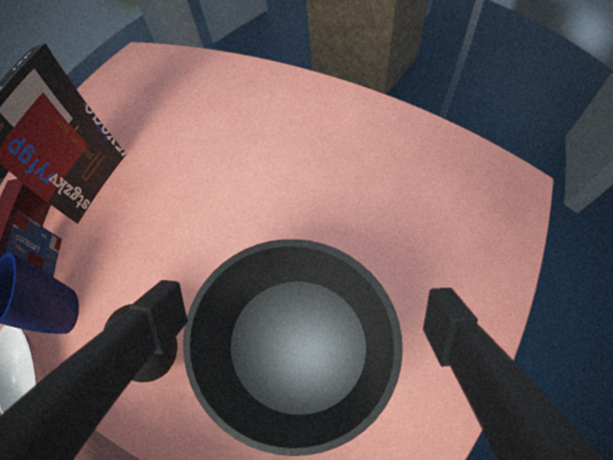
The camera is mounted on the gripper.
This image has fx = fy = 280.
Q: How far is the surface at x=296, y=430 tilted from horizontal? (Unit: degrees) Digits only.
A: 73
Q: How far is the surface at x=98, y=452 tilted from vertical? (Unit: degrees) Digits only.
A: 0
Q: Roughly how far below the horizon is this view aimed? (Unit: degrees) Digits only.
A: 65
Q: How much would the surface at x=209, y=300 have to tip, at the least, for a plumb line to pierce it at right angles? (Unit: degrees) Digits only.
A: 76
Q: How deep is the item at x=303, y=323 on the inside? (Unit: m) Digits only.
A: 0.030
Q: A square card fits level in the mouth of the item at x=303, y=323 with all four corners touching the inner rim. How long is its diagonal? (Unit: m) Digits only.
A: 0.089
